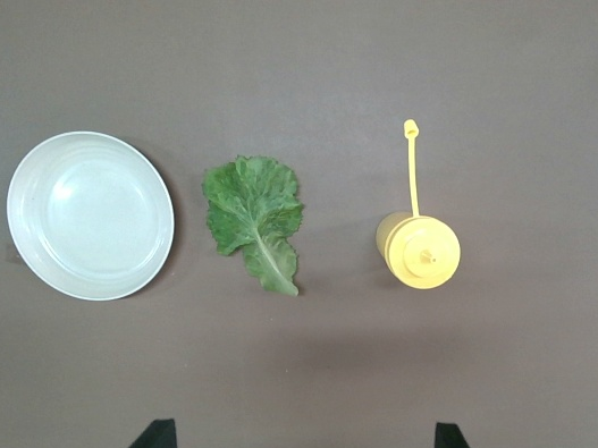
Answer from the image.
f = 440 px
<question>If this photo were rotated 180 degrees, would the yellow bottle located at (x=418, y=246) end up right of centre? Format: JSON</question>
<answer>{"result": "no"}</answer>
<question>If you extend the line from the lettuce leaf through the yellow bottle located at (x=418, y=246) beyond the yellow bottle located at (x=418, y=246), does it keep heading right or left horizontally? Format: JSON</question>
<answer>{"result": "right"}</answer>
<question>Would at least one of these be false in the camera view: 'the lettuce leaf is right of the gripper', 'the gripper is left of the lettuce leaf'? Format: JSON</question>
<answer>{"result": "yes"}</answer>
